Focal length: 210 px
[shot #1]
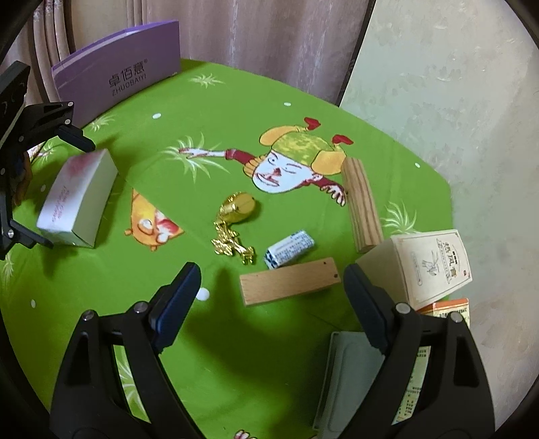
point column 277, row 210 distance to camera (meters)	0.166
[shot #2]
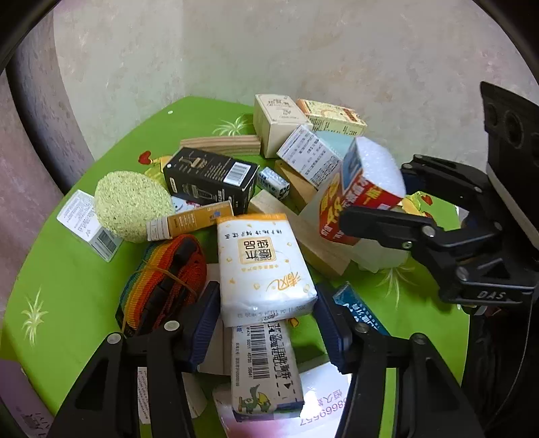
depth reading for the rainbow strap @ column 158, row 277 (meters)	0.114
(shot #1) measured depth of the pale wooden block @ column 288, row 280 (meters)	0.117
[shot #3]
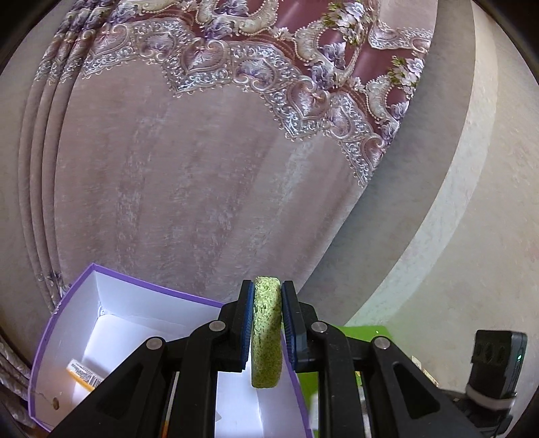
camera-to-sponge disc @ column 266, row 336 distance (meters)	0.099
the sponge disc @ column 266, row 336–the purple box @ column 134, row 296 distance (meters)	0.249
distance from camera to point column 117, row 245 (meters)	0.486
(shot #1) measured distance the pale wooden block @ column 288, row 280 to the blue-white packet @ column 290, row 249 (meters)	0.021
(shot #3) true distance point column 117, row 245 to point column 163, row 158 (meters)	0.298
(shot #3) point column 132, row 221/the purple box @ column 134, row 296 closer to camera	purple box @ column 134, row 296
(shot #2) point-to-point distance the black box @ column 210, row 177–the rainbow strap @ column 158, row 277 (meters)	0.098
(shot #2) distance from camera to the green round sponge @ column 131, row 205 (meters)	0.146
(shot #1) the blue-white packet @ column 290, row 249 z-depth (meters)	0.129
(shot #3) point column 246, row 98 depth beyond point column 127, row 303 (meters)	0.147
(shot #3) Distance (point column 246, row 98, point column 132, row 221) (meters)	0.416
